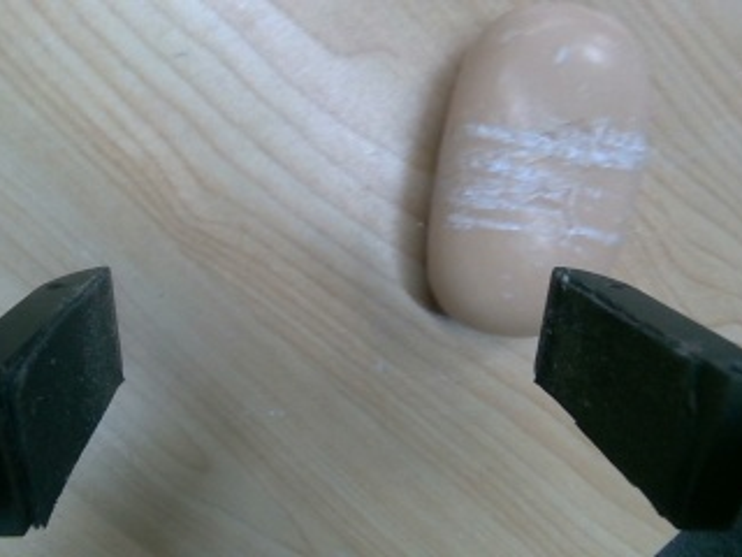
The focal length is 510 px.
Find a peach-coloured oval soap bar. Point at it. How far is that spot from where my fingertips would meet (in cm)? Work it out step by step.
Where the fingertips would meet: at (340, 307), depth ≈ 11.2 cm
Peach-coloured oval soap bar: at (541, 156), depth ≈ 13.0 cm
Ahead = object depth - fingertip depth = 13.0 - 11.2 = 1.8 cm
Right of the fingertips ≈ 5.4 cm
Down from the fingertips ≈ -3.8 cm
Straight-line distance = sqrt(ahead^2 + right^2 + down^2) = sqrt(1.8^2 + 5.4^2 + (-3.8)^2) = 6.8 cm
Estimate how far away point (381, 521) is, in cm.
17.2
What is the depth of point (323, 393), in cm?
16.2
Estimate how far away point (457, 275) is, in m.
0.138
